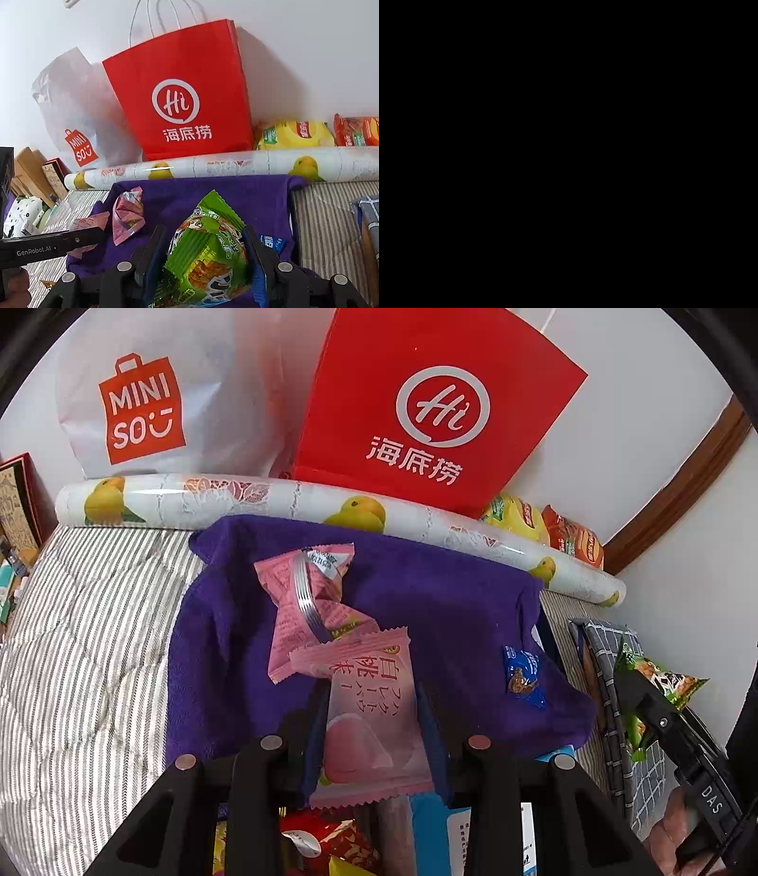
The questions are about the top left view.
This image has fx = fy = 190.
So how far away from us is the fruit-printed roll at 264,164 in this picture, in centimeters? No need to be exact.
29 cm
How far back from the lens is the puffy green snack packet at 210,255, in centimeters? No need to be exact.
7 cm
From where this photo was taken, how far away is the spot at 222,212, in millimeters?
104 mm
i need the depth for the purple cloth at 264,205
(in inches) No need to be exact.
11 in
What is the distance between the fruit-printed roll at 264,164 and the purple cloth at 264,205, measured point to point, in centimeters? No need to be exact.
6 cm
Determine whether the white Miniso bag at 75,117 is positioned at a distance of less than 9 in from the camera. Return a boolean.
false
